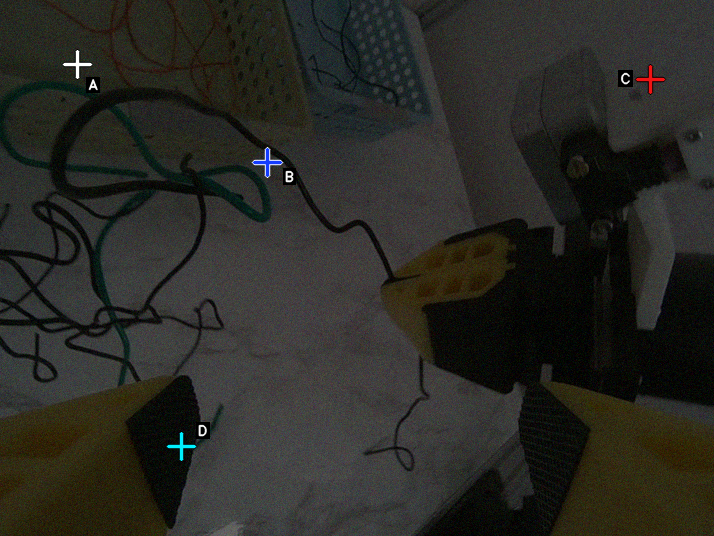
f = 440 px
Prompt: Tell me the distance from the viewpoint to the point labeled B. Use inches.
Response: 16 inches

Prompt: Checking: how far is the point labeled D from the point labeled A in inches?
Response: 12 inches

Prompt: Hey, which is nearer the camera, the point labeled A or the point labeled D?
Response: the point labeled D

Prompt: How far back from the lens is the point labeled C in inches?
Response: 24 inches

